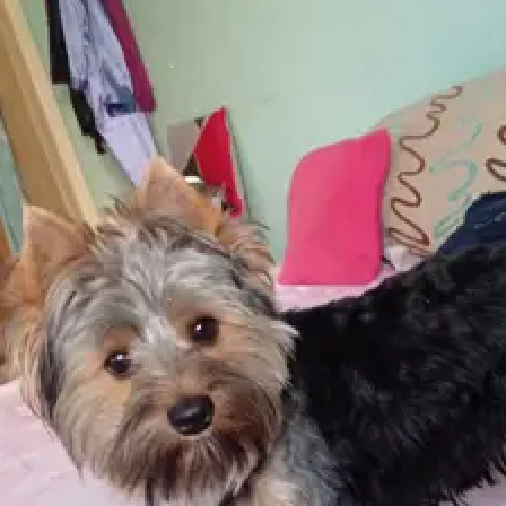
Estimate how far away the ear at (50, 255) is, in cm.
42.5
